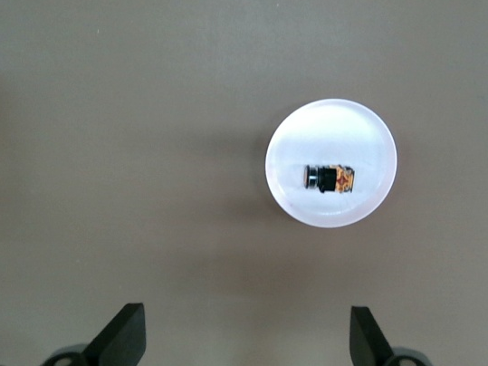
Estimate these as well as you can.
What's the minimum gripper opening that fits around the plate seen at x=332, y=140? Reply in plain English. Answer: The width across the plate seen at x=332, y=140 works out to 18.4 centimeters.
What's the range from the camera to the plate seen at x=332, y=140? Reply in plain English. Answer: The z-distance from the camera to the plate seen at x=332, y=140 is 50.3 centimeters.
